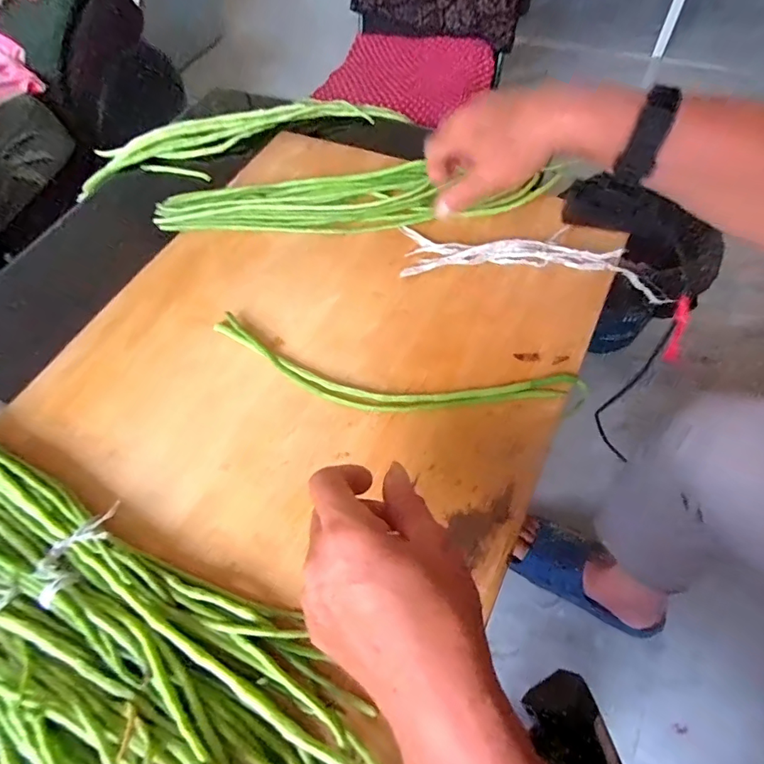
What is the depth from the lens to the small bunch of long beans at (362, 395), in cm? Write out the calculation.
Edges: (213, 329), (569, 393)
Physical size across the line of sight ≈ 34.9 cm
Size in the image = √((569 - 213)² + (393 - 329)²) = 362 px
Focal length ≈ 470 px
Distance from the camera = focal length · physical size / size in the image = 470 · 34.9 / 362 = 45.3 cm
